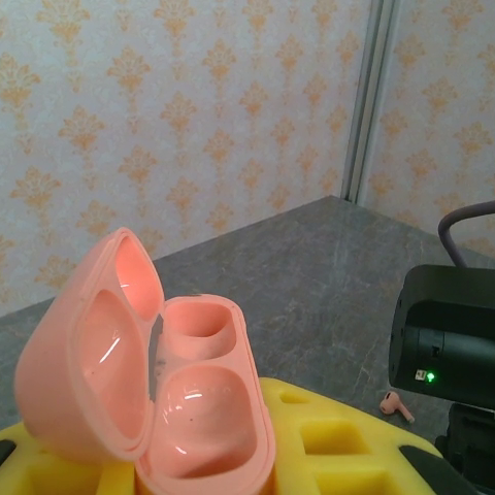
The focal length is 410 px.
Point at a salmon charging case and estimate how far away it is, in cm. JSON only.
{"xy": [130, 375], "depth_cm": 6.9}
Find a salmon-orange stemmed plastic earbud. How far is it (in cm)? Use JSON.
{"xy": [392, 402], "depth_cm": 39.7}
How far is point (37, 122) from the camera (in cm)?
47.1
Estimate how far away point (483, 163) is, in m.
0.665
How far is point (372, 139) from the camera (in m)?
0.804
